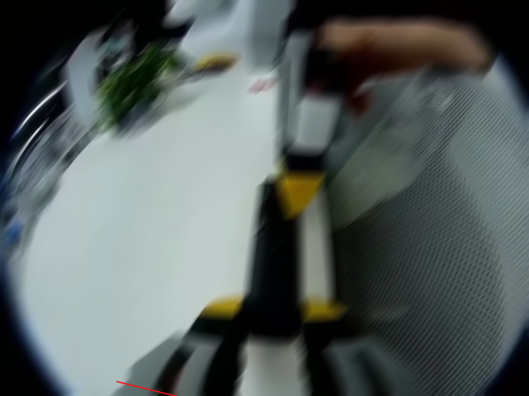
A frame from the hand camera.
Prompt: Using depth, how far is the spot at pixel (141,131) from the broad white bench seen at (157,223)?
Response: around 40.7cm

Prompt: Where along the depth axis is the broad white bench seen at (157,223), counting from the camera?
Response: around 17.4cm

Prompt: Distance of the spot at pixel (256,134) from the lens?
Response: around 28.6cm

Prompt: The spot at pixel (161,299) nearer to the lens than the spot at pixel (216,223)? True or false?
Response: true

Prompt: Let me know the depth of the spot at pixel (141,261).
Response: around 14.4cm

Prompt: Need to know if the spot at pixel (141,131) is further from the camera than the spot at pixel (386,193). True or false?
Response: true

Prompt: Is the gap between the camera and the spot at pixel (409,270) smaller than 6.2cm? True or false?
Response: false

